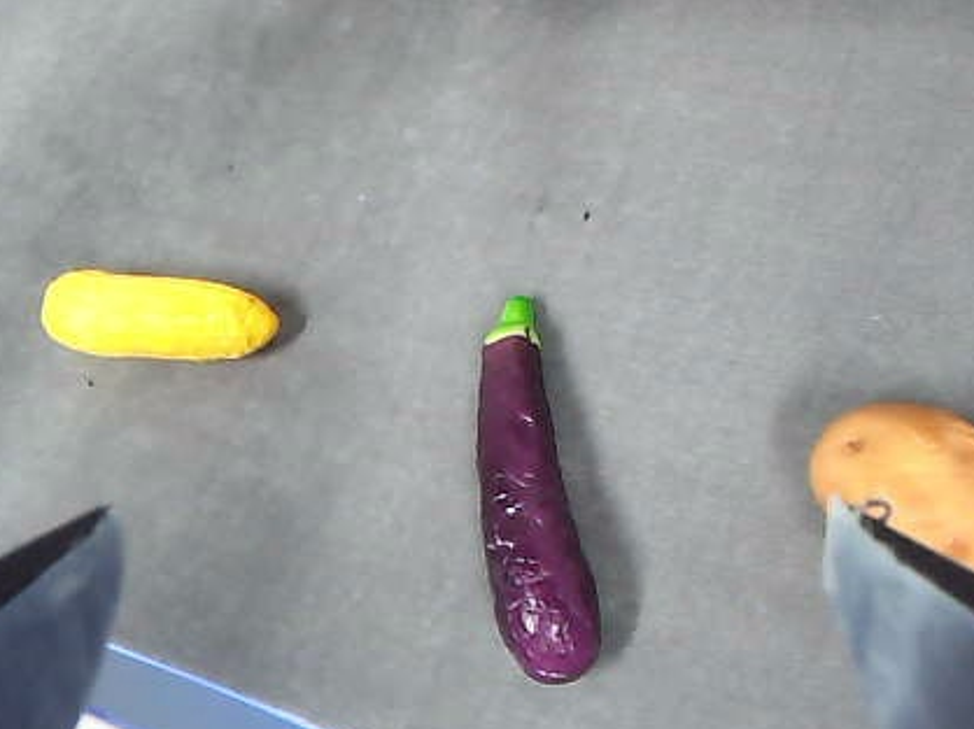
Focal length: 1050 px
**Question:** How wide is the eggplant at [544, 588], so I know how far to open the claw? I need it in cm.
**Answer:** 3.4

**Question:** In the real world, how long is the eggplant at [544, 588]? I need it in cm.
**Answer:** 14.8

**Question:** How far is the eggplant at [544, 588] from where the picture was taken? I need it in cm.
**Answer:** 39.4

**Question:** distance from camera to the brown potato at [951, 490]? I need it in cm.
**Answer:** 34.7

